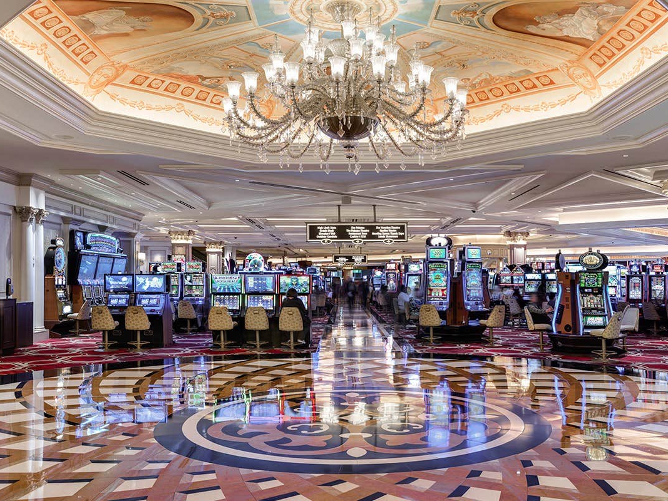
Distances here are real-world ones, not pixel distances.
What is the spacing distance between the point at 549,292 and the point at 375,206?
507 centimetres

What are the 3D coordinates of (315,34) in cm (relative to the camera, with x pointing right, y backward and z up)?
(-13, -447, 160)

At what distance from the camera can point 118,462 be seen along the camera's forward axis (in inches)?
146

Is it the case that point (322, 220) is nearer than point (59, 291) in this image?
No

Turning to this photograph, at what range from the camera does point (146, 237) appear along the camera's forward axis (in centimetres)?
2336

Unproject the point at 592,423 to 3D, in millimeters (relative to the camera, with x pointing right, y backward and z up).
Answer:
(1962, -4518, -1309)

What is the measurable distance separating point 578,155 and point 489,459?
554 centimetres

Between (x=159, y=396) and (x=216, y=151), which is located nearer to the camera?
(x=159, y=396)

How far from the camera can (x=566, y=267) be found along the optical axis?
12651mm

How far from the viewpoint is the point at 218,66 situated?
659 cm

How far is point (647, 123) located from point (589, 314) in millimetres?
3536

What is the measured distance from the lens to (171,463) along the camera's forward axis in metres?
3.68

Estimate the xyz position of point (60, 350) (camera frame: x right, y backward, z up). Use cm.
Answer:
(-434, -967, -158)

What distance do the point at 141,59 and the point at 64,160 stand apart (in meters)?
2.94

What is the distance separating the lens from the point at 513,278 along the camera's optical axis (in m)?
16.3

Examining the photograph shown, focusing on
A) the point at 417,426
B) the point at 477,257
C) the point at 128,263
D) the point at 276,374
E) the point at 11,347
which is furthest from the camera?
the point at 128,263

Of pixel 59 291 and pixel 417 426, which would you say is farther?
pixel 59 291

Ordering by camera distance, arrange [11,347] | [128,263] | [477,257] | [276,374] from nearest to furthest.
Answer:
[276,374] → [11,347] → [477,257] → [128,263]

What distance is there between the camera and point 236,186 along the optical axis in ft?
35.4

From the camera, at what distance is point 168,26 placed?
5.44 m

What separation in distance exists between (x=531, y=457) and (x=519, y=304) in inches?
475

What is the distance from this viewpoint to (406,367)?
748cm

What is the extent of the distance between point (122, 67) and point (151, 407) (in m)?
3.60
